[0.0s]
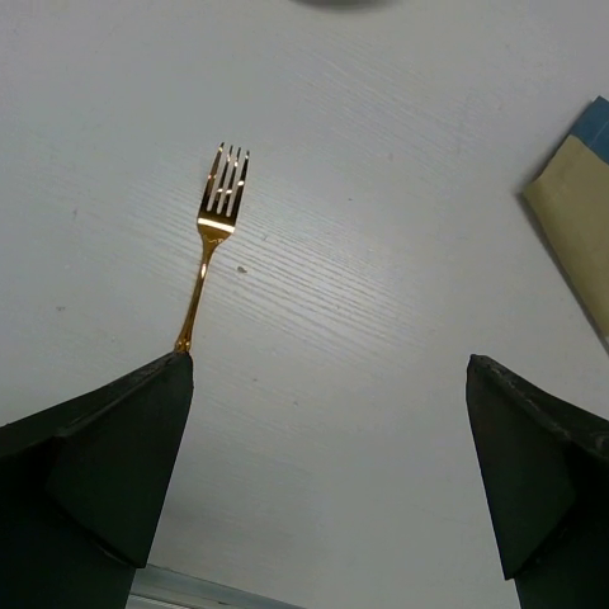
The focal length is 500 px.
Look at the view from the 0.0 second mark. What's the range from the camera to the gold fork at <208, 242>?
Its depth is about 35.4 cm.
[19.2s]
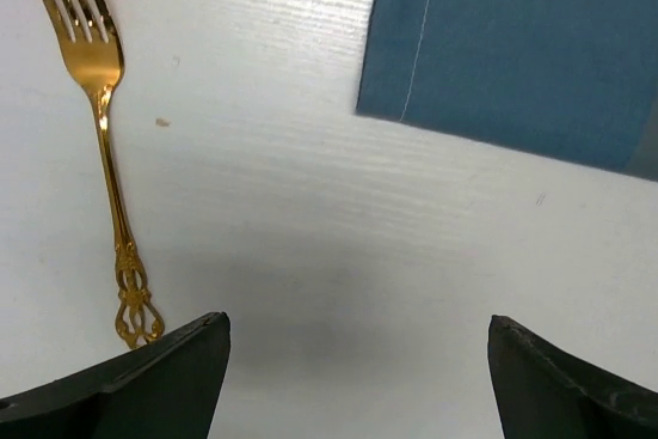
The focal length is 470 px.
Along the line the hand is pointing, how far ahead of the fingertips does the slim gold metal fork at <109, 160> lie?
10.3 cm along the approach axis.
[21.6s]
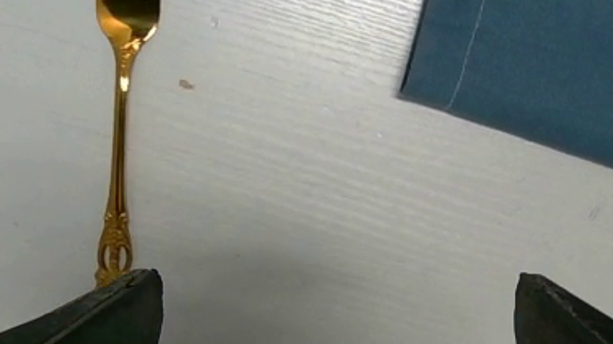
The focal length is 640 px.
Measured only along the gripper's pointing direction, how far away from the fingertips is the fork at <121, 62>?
About 14.1 cm along the axis.
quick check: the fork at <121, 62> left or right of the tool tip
left
